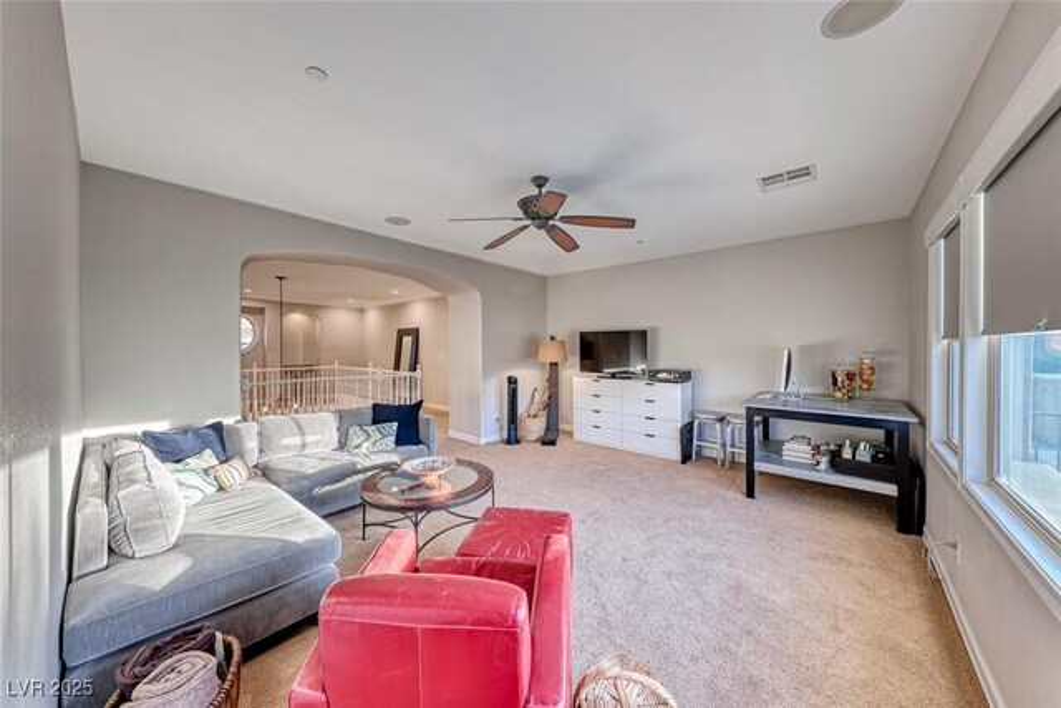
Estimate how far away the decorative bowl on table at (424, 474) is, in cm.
264.0
